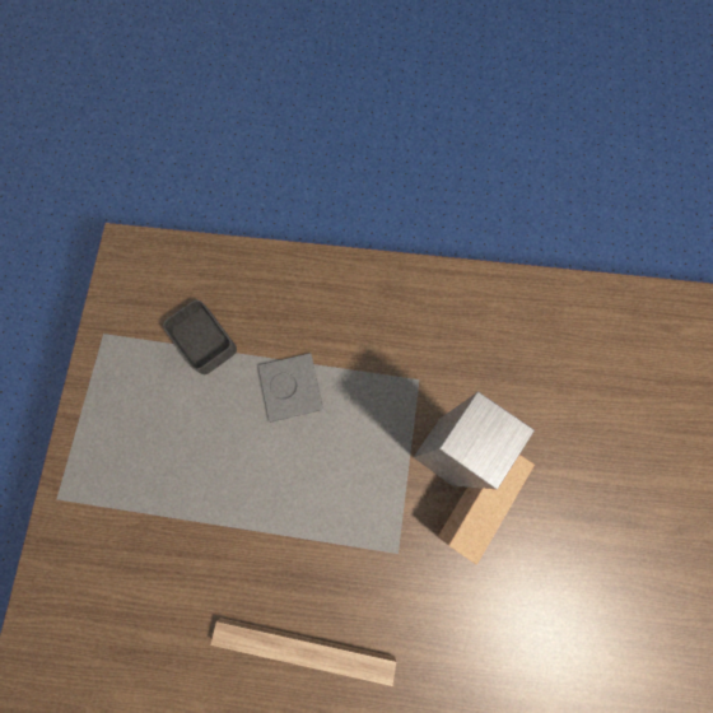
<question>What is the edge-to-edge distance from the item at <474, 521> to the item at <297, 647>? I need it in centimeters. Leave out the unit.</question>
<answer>14.4</answer>
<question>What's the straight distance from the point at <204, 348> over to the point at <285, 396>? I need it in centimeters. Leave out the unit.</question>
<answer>13.4</answer>
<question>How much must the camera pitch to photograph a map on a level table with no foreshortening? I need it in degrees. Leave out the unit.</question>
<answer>14</answer>
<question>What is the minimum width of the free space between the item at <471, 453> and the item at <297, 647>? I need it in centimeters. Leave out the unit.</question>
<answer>21.3</answer>
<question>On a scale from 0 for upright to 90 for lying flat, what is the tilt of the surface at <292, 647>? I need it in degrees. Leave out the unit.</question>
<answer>89</answer>
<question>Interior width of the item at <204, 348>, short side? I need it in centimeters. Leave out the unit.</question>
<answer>5.8</answer>
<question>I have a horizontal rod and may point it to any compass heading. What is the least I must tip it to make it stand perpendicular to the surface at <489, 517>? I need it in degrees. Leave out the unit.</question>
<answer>90</answer>
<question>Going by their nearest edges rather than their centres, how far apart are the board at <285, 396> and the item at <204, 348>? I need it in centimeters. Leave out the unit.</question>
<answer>3.8</answer>
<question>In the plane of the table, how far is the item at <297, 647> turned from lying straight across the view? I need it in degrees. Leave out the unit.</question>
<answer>11</answer>
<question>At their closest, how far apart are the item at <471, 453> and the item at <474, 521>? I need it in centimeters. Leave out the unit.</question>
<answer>1.6</answer>
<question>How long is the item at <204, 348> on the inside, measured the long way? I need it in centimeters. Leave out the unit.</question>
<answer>8.2</answer>
